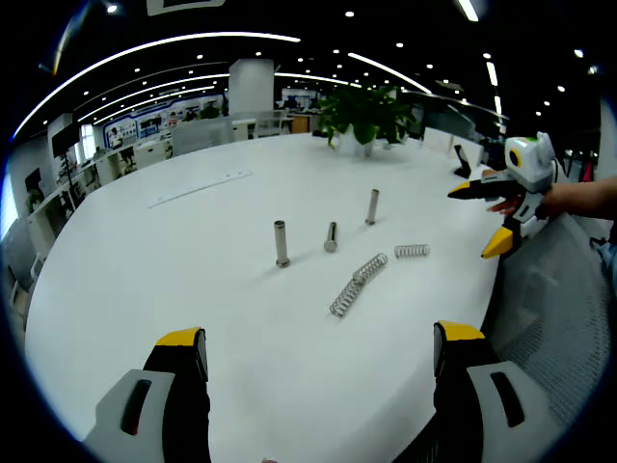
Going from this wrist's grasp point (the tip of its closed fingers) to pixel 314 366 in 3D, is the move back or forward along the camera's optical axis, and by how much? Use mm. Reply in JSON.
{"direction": "forward", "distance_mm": 30}

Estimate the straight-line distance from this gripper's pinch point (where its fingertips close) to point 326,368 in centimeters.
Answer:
6.1

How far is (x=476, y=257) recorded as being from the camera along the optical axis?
0.867ft

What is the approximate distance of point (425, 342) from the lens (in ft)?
0.520

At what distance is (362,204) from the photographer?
0.391m

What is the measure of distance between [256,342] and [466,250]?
1.104 ft

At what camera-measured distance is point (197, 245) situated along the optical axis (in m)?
0.266

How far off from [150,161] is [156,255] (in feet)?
7.955

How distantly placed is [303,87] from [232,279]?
6622 millimetres

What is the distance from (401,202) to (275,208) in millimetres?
263

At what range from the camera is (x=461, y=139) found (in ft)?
3.482

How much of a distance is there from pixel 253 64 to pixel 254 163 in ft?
18.154

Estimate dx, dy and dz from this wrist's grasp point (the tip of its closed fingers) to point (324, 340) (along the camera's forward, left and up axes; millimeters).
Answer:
(52, -3, -37)

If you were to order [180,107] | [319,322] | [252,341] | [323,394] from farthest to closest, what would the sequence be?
[180,107] → [319,322] → [252,341] → [323,394]

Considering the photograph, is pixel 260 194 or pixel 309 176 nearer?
pixel 260 194

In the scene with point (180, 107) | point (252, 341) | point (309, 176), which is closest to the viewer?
point (252, 341)

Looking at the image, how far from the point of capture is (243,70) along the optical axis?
12.529 ft

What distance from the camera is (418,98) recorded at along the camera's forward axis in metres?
4.527

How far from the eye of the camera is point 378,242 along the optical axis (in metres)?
0.289

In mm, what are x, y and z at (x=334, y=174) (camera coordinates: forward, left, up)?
(534, -46, 162)

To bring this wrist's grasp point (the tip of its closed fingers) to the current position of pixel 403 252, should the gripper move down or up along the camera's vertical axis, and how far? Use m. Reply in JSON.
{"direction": "up", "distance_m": 0.034}

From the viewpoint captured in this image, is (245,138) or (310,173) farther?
(245,138)

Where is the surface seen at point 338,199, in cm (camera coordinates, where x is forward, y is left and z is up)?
(40.3, -4.4, 7.0)

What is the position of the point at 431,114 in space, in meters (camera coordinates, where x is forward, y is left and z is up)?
(4.472, -3.297, 3.452)

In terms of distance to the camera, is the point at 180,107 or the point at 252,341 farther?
the point at 180,107

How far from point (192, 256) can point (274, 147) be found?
0.713 m

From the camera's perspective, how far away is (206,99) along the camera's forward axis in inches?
185.58
